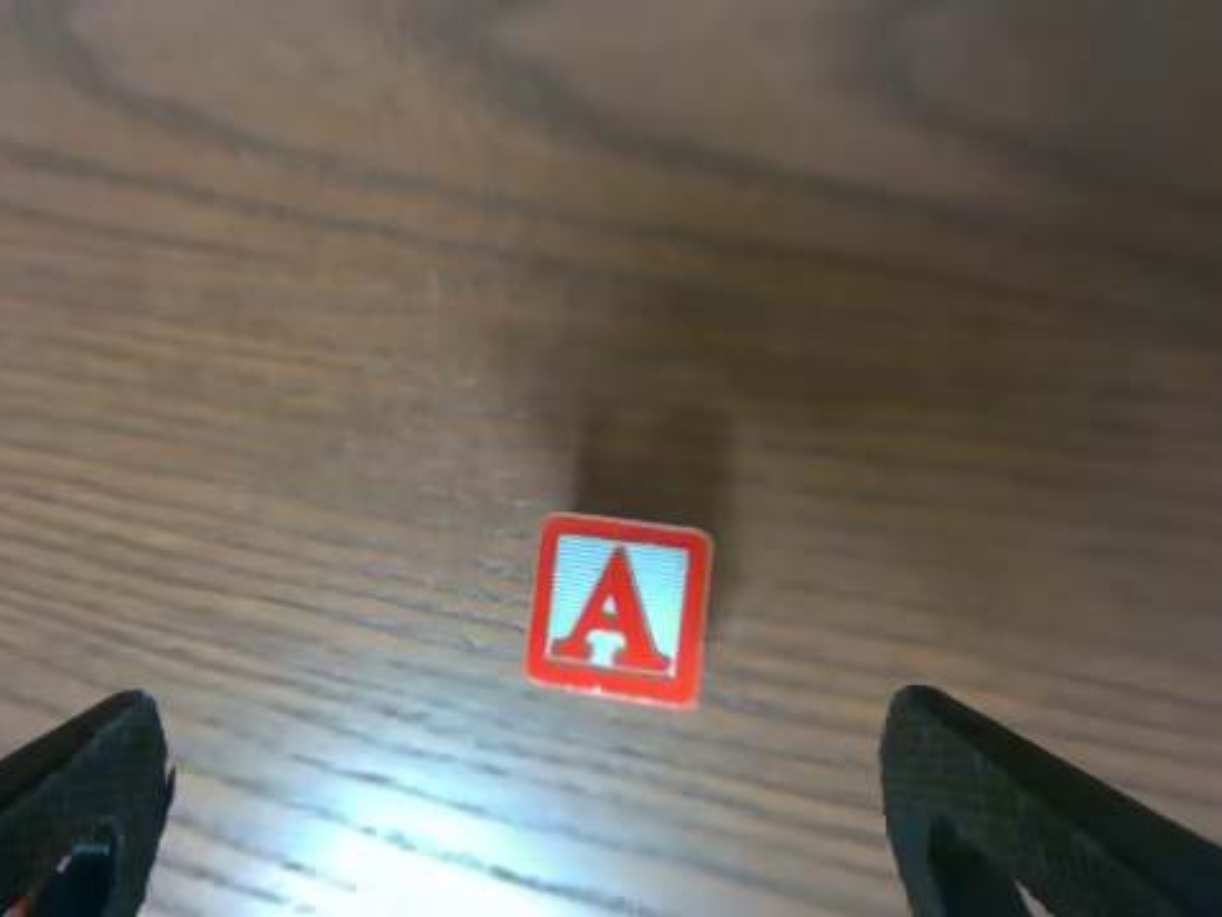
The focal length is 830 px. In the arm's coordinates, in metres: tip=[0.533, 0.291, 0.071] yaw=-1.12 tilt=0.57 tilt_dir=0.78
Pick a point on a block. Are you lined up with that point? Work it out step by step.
Block: at (619, 607)
Spot straight below the gripper: (565, 692)
Gap right in the image: about 0.009 m
Gap up in the image: about 0.014 m
Image right, in the arm's axes = (cos(yaw), sin(yaw)) = (cos(-1.12), sin(-1.12)) = (0.436, -0.900)
Image up, in the arm's axes = (-sin(yaw), cos(yaw)) = (0.900, 0.436)
Move = gap right * image right + gap up * image up = 0.009 * (0.436, -0.900) + 0.014 * (0.900, 0.436) = (0.017, -0.002) m
New position = tip + move = (0.533, 0.291) + (0.017, -0.002) = (0.550, 0.289) m
Length of the move = sqrt(0.017^2 + (-0.002)^2) = 0.017 m
Lined up (within 0.02 m)? 0.017 < 0.02, so yes
